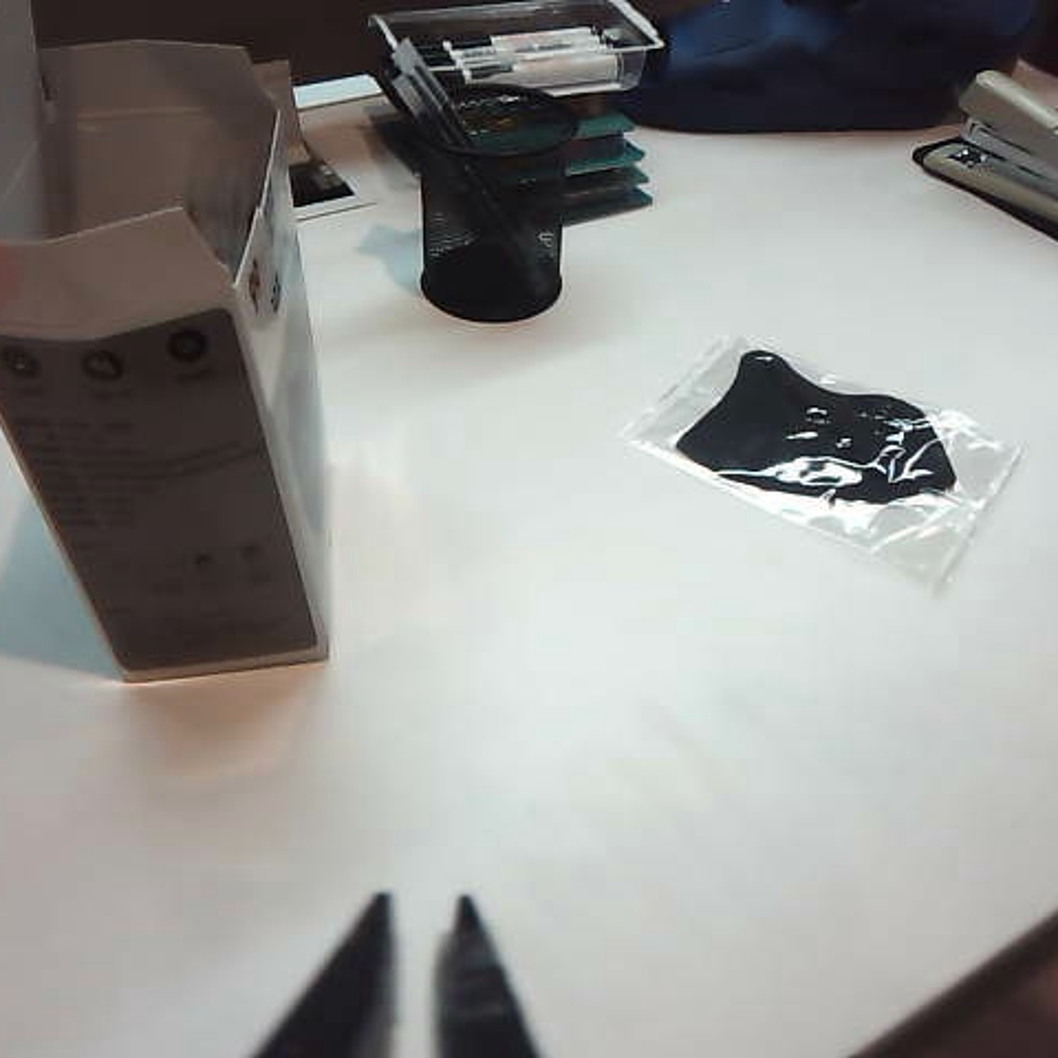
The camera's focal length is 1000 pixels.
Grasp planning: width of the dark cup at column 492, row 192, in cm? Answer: 7.6
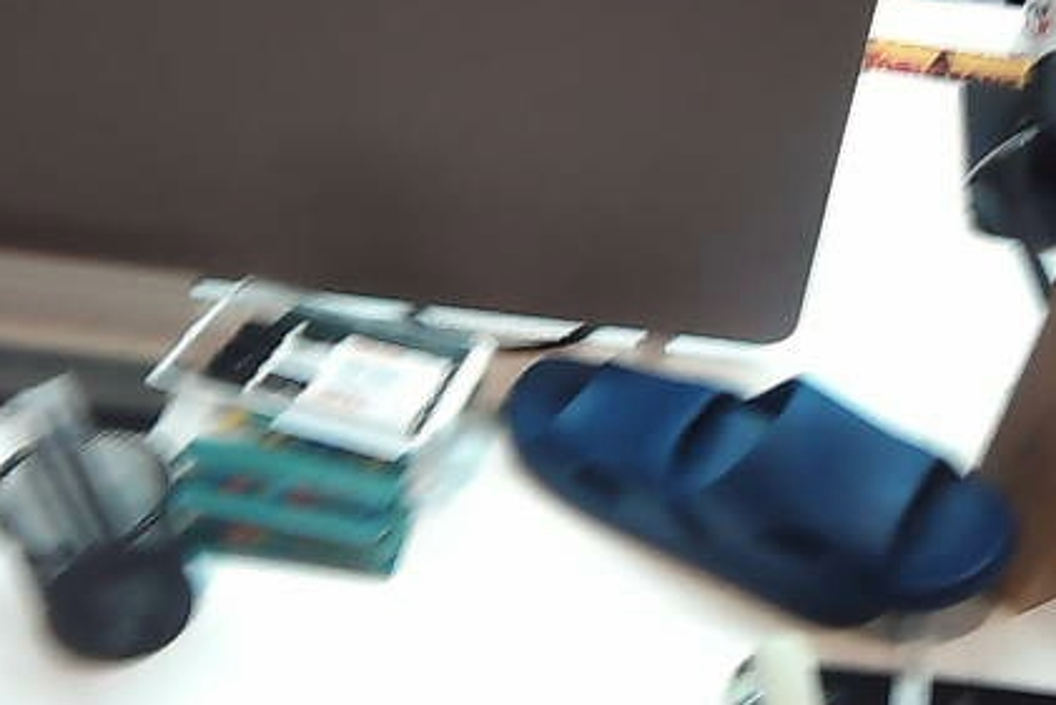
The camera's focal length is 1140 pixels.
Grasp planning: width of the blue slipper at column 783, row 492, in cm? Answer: 12.5
